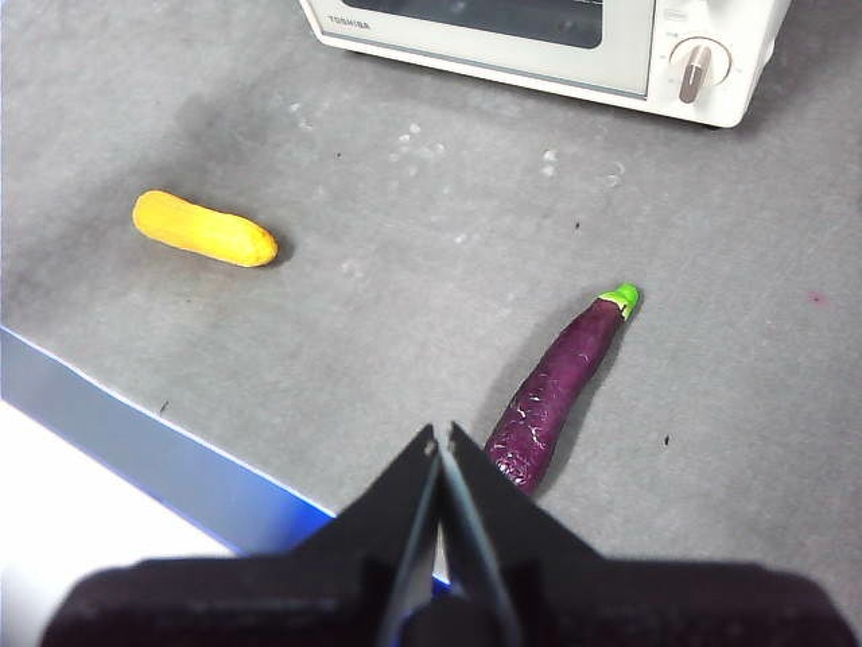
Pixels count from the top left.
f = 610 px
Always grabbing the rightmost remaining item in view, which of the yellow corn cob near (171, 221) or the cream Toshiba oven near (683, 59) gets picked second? the yellow corn cob
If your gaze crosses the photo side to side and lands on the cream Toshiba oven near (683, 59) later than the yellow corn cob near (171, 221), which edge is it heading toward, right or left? right
